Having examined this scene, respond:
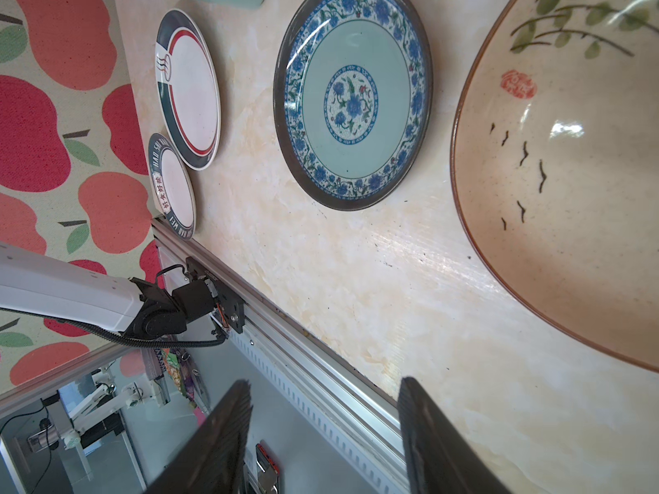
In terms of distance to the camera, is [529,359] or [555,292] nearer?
[555,292]

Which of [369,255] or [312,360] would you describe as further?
[312,360]

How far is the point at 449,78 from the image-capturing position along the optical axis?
0.553ft

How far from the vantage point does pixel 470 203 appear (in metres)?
0.155

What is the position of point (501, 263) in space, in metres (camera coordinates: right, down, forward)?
(0.094, 0.008, 0.154)

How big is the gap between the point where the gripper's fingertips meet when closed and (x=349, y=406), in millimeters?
283

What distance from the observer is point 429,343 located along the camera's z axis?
0.237 metres

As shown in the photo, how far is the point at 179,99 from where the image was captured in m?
0.394

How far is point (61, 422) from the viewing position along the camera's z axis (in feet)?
2.444

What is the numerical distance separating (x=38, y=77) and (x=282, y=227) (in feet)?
1.827

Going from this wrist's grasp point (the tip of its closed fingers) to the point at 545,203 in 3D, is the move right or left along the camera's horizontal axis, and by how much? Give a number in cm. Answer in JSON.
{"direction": "right", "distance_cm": 12.0}

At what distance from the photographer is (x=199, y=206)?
18.49 inches

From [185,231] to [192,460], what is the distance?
0.516m

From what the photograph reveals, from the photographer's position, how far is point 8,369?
580 millimetres

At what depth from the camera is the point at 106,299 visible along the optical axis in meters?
0.355

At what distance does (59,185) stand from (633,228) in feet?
2.664

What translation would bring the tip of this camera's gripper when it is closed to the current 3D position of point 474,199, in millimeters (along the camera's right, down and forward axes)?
(84, -72, 59)

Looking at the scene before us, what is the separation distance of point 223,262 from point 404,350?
13.27 inches

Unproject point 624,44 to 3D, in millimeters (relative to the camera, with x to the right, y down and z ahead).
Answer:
(126, -81, 117)

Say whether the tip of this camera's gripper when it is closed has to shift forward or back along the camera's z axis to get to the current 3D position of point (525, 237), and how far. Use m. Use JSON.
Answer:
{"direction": "forward", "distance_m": 0.061}

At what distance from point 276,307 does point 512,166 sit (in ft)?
1.046

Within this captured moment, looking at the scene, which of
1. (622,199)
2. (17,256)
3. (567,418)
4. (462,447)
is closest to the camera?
(462,447)

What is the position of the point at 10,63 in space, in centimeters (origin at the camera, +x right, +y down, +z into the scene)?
(-54.2, -29.2, 44.4)

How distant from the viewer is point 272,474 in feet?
1.865

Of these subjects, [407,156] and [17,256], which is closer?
[407,156]

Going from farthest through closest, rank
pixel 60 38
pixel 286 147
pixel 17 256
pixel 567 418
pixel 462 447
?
pixel 60 38, pixel 17 256, pixel 286 147, pixel 567 418, pixel 462 447

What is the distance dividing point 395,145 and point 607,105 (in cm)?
10.8
